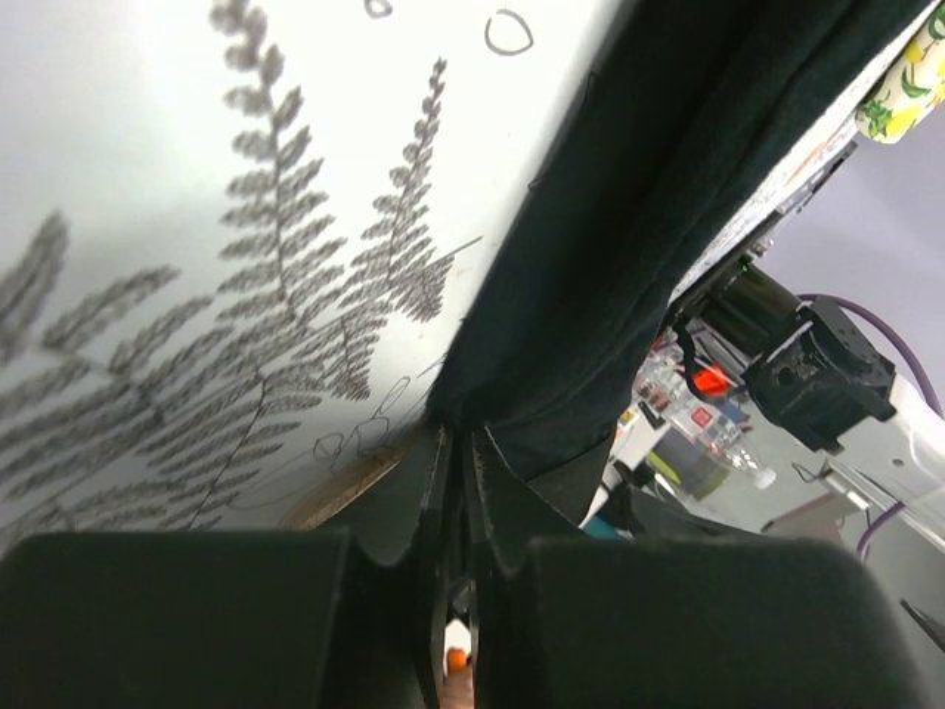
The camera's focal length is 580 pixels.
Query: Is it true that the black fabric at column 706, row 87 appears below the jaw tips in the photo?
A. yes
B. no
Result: B
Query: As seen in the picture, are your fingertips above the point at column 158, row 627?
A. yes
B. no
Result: A
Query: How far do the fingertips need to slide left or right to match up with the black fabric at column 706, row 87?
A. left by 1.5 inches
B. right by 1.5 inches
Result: B
